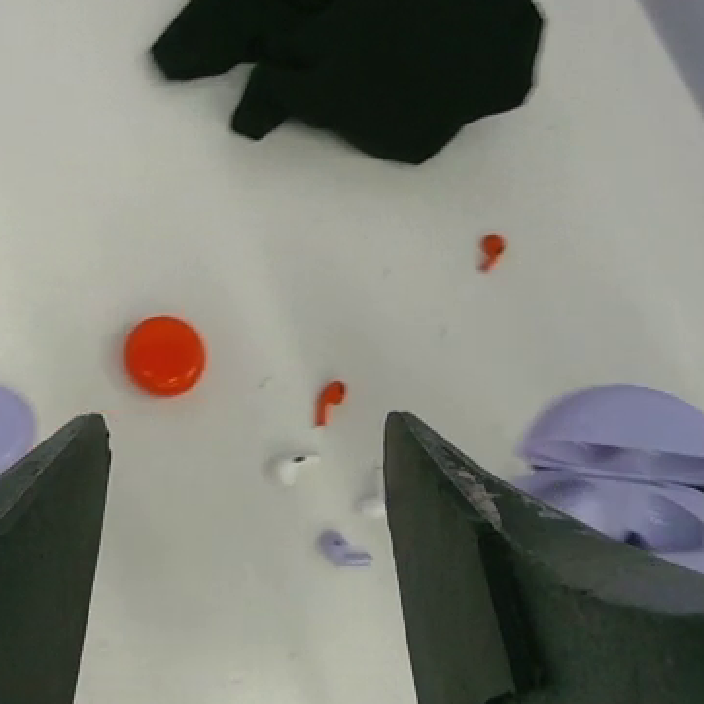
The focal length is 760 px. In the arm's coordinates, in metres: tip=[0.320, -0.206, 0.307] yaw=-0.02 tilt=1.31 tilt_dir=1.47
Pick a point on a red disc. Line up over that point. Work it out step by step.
Red disc: pixel (162, 347)
Where the gripper would land: (90, 578)
Error right in the image ≈ 0.029 m
Error up in the image ≈ 0.129 m
Image right, in the arm's axes = (cos(yaw), sin(yaw)) = (cos(-0.02), sin(-0.02)) = (1.000, -0.020)
Image up, in the arm's axes = (-sin(yaw), cos(yaw)) = (0.020, 1.000)
Move = error right * image right + error up * image up = 0.029 * (1.000, -0.020) + 0.129 * (0.020, 1.000) = (0.032, 0.128) m
Goal = tip + move = (0.320, -0.206) + (0.032, 0.128) = (0.352, -0.078) m
Distance to move = sqrt(0.032^2 + 0.128^2) = 0.132 m
Lined up before moving (within 0.02 m)? 0.132 >= 0.02, so no
